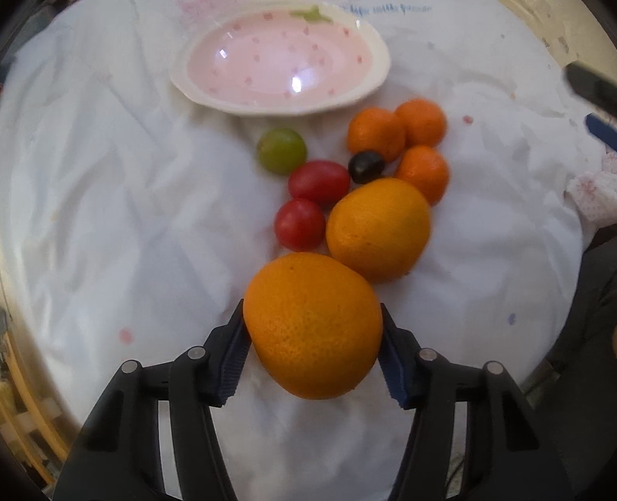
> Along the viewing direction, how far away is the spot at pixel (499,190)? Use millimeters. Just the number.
155
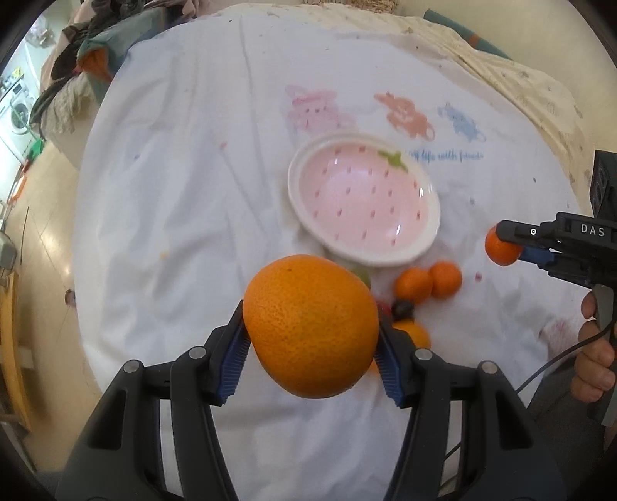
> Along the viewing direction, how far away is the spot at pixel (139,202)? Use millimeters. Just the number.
226
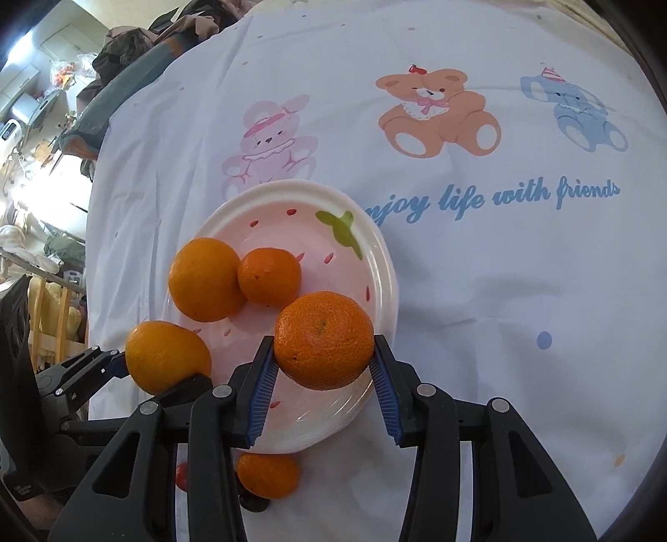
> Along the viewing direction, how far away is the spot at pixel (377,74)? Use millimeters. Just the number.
208
